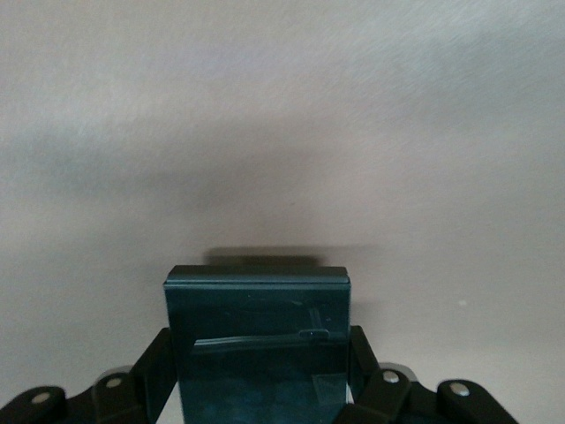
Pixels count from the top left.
Comparing the point at column 278, row 36 with the point at column 446, row 223, the object at greater depth is the point at column 446, row 223.
The z-distance from the camera to the phone near column 257, row 309 is 131 millimeters.
Measured from the camera, the point at column 538, row 140 is 138 millimeters away.
The depth of the point at column 134, row 109 is 138 millimeters.
In the real scene, the phone near column 257, row 309 and the point at column 407, row 108 are separated by 99 millimeters, point to point.
The distance between the lens and the point at column 407, row 108 is 135 millimeters.
distance from the point at column 134, row 109 to the point at column 278, row 36 is roughly 64 millimeters
Along the camera's viewing axis, the point at column 342, row 87 is 134 millimeters out.
